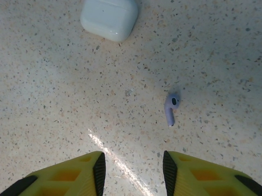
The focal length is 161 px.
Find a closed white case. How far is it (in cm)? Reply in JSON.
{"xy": [109, 16], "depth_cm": 15.7}
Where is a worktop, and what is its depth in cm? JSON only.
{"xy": [61, 102], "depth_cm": 20.0}
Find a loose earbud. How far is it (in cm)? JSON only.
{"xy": [171, 109], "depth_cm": 15.8}
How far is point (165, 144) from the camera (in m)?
0.16
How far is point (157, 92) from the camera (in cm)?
16.5
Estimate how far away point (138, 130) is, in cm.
17.2
